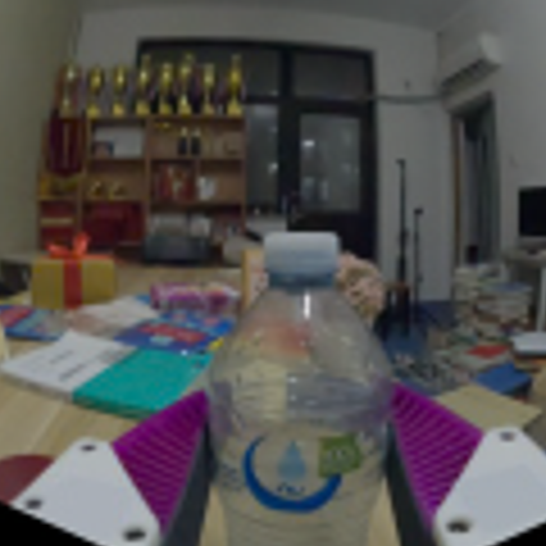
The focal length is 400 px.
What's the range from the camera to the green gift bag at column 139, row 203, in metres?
I don't see any green gift bag in this image.

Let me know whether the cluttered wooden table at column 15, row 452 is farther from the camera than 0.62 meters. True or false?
False.

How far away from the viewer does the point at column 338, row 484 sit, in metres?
Depth: 0.10 meters.

